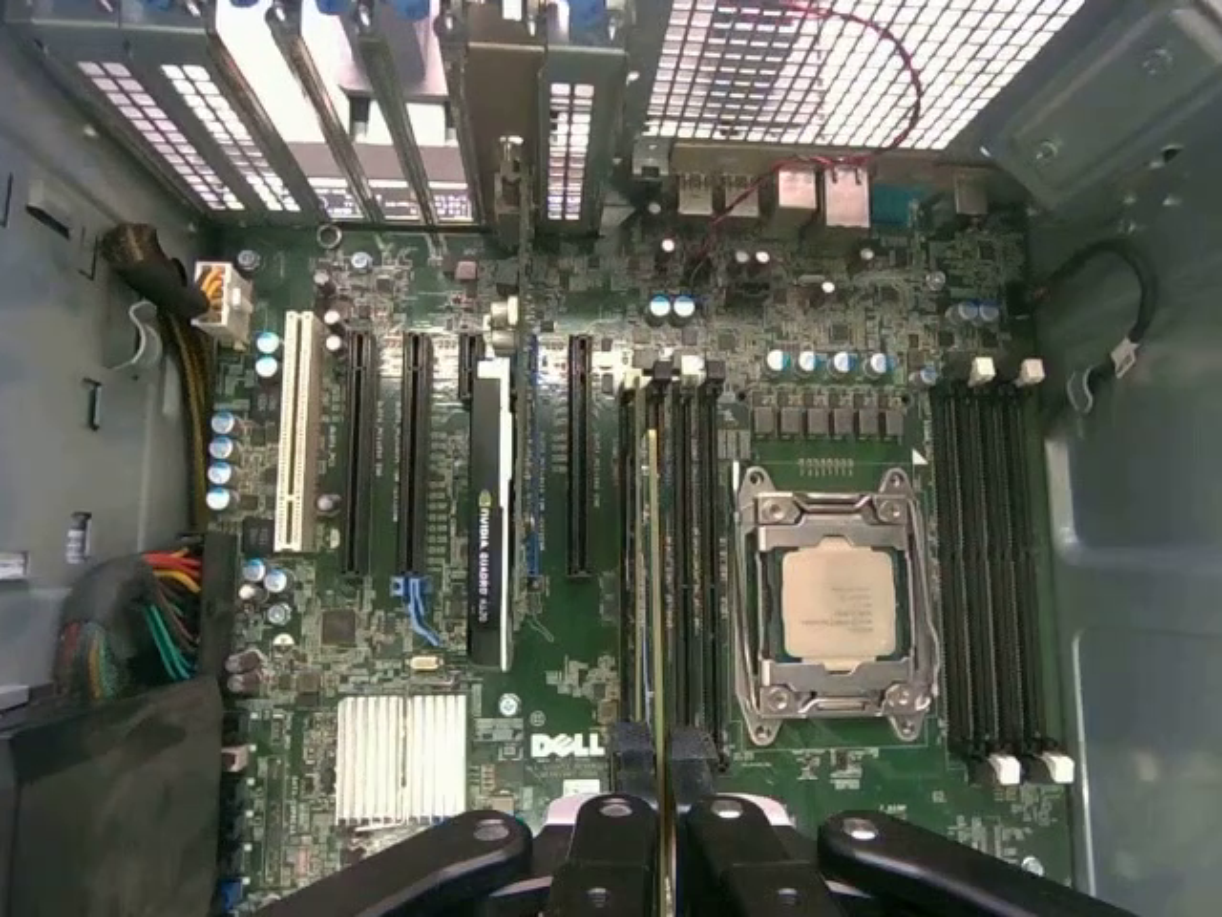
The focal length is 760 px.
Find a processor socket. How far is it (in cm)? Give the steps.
Pixel: (839, 602)
Edges: (831, 493), (837, 715)
Size in the image = sqrt((837 - 831)^2 + (715 - 493)^2) = 222 px
Actual size ≈ 8.2 cm
Distance = focal length * actual size / size in the image = 760 * 8.2 / 222 = 28.1 cm
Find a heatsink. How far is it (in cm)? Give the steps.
Pixel: (403, 755)
Edges: (400, 694), (400, 824)
Size in the image = 824 - 694 = 130 px
Actual size ≈ 4.4 cm
Distance = focal length * actual size / size in the image = 760 * 4.4 / 130 = 25.7 cm
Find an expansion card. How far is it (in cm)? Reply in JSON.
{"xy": [491, 518], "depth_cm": 21.2}
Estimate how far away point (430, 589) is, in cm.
27.4
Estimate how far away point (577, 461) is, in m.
0.281
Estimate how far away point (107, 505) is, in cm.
22.5
